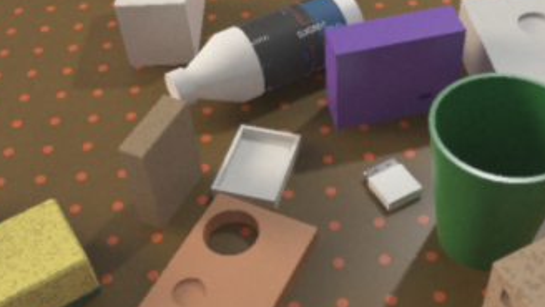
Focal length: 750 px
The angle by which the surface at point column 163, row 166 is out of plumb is 0 deg.
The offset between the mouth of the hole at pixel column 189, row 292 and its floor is 0.4 centimeters.
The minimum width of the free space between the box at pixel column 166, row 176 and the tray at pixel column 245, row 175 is 1.5 centimeters.
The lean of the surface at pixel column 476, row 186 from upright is 7 deg.
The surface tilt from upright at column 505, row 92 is 7 deg.
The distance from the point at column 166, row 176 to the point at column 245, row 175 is 6.9 centimeters.
